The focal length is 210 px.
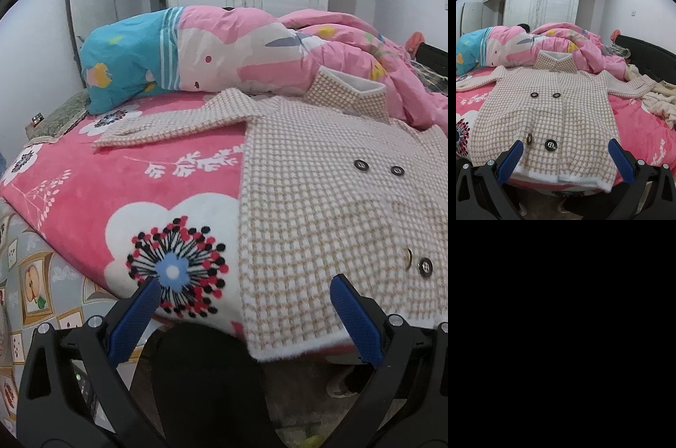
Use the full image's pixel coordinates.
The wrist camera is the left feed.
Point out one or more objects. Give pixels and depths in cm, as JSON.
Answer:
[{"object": "pink bedspread", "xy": [107, 193], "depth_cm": 32.0}]

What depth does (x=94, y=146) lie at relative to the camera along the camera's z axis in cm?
42.3

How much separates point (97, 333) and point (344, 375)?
677 mm

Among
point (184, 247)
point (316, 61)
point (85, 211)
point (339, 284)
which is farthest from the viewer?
point (316, 61)

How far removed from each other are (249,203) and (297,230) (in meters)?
0.07

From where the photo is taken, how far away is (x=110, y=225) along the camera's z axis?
0.914 feet

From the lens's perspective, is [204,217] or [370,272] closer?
[370,272]

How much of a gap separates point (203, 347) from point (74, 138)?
0.69 meters

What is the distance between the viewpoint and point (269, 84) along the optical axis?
1.577 feet

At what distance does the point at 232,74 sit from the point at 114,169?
0.39 m

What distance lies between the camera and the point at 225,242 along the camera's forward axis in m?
0.24

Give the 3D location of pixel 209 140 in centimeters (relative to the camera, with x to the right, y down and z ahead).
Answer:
(-2.9, -15.5, 37.5)

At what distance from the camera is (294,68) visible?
0.41m

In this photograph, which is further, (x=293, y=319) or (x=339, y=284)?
(x=293, y=319)

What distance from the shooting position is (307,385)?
0.49m

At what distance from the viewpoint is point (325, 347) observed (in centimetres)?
18.6

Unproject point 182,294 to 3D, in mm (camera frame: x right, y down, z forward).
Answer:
(-50, 83, 237)

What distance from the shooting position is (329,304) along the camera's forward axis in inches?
7.39
